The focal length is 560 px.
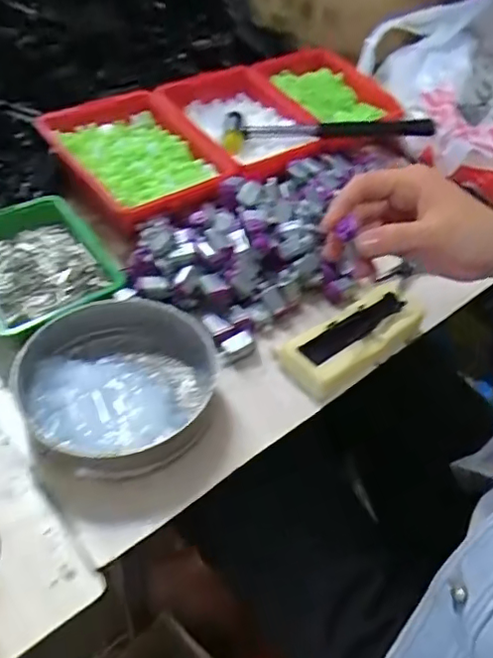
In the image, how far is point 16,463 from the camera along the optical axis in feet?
1.256

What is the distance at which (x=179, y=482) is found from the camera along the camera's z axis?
379 mm

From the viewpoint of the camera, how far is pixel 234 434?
41.4 centimetres

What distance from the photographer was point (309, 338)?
45.9 centimetres

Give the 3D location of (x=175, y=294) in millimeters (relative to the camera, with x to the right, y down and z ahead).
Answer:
(-61, -30, 480)

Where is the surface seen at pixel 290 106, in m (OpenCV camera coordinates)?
(0.054, -0.276, 0.699)

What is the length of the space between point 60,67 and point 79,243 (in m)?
0.304

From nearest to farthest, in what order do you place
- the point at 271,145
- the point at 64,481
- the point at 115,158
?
the point at 64,481 → the point at 115,158 → the point at 271,145

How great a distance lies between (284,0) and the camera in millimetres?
872

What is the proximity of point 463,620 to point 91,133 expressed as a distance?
0.548 m

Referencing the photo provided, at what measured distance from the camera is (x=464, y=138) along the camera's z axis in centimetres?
62.2

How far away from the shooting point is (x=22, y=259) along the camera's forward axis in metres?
0.479

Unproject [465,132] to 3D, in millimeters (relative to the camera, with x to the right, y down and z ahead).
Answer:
(245, -219, 627)

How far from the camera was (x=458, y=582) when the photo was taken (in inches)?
12.22

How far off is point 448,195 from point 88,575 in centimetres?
34.1

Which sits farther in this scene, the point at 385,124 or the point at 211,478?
the point at 385,124

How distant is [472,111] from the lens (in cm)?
79.6

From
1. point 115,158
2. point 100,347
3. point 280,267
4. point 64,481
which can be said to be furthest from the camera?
point 115,158

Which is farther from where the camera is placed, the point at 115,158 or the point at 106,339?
the point at 115,158

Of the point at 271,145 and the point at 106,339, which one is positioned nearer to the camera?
the point at 106,339

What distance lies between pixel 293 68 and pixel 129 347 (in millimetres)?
501

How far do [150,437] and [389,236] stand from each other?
21.3 cm

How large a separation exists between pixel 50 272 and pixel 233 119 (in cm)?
31.3
